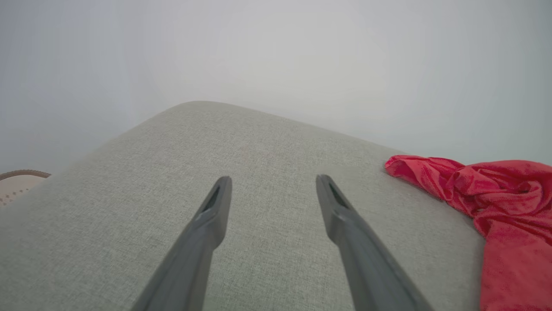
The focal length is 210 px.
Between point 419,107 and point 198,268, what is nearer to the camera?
point 198,268

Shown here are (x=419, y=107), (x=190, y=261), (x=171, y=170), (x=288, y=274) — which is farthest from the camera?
(x=419, y=107)

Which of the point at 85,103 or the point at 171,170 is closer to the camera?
the point at 171,170

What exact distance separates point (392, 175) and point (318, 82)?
12.59 inches

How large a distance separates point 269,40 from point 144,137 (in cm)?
37.3

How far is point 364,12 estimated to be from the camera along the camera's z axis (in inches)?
17.87

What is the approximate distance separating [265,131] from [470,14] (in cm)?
49.3

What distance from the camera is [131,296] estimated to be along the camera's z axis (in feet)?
0.53

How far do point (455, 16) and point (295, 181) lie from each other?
498 millimetres

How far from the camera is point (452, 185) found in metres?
0.28

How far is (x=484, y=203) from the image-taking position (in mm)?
253

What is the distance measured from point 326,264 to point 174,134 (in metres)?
0.29

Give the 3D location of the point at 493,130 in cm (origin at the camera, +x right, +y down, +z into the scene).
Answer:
(55.7, -5.3, 51.0)

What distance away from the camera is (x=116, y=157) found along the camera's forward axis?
0.941ft

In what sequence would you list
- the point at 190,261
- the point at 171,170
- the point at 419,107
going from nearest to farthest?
the point at 190,261, the point at 171,170, the point at 419,107

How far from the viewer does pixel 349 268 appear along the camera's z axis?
69 millimetres

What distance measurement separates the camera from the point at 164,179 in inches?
10.19

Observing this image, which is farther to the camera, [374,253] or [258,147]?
[258,147]

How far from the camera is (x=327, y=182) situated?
0.10 metres

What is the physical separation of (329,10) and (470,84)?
0.37 m

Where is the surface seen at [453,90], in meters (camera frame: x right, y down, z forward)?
(0.429, -0.145, 0.489)

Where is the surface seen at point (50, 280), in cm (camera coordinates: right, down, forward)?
(-18.2, 10.6, 16.0)

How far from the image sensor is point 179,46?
0.59 meters
